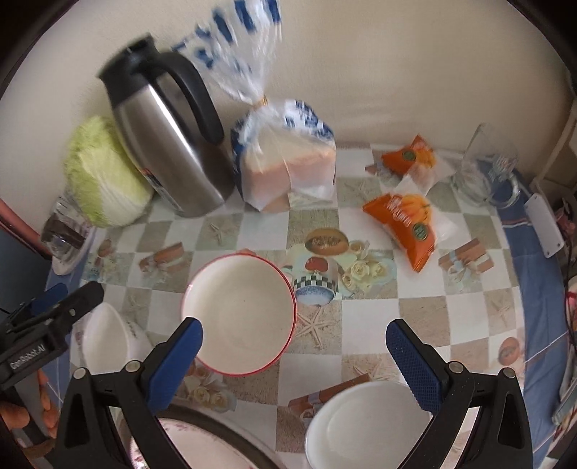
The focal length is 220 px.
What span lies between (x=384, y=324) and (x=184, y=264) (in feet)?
0.886

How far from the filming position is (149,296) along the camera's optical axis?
273 mm

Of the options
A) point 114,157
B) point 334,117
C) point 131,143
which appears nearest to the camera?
point 131,143

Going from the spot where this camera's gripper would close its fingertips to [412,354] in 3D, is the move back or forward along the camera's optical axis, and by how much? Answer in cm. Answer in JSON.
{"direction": "back", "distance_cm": 5.3}

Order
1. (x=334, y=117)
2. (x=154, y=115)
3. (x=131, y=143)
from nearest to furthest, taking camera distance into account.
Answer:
1. (x=154, y=115)
2. (x=131, y=143)
3. (x=334, y=117)

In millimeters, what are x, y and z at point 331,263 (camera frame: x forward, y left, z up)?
(257, -46, -11)

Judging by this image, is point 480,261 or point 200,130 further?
point 480,261

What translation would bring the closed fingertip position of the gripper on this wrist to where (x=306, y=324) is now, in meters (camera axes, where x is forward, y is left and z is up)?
(0.104, -0.014, -0.040)

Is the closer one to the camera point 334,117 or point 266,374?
point 266,374

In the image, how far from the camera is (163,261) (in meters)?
0.294

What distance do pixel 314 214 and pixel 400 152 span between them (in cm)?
16.4

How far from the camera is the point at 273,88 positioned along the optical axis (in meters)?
0.261

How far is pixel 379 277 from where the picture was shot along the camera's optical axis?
0.242 m

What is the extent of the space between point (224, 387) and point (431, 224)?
0.304m

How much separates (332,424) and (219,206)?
32.1cm

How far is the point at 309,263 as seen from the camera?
26.2 cm

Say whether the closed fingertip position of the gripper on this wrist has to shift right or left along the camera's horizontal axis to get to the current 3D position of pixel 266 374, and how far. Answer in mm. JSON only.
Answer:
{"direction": "left", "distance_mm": 29}

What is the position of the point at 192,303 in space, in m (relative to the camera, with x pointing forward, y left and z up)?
(0.201, 0.100, -0.049)

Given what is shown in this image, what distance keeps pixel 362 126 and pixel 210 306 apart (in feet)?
1.159

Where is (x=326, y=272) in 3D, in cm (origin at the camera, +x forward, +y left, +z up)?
(25.4, -4.0, -2.1)

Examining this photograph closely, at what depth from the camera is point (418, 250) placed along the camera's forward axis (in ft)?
0.728

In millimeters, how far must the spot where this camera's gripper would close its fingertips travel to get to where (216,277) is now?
115

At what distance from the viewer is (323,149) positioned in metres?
0.214

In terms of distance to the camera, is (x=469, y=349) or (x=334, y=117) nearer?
(x=469, y=349)

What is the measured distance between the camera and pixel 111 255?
319mm

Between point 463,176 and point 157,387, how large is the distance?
1.387 ft

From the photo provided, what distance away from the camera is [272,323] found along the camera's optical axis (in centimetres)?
23.5
